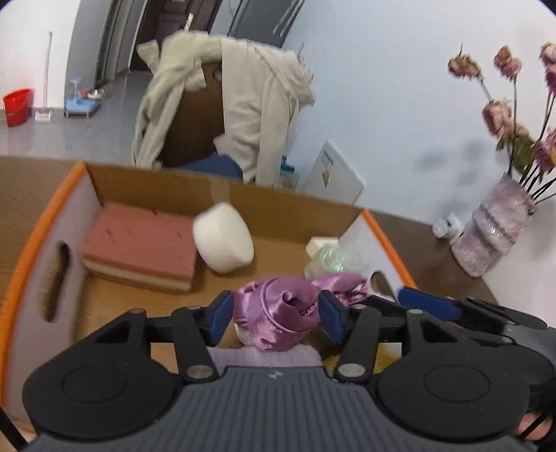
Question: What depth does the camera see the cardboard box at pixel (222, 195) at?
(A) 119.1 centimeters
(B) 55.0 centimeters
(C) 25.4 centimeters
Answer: C

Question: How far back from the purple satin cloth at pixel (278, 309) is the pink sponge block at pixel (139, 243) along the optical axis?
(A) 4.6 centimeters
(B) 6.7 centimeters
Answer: A

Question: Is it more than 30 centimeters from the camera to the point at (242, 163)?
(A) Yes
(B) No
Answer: A

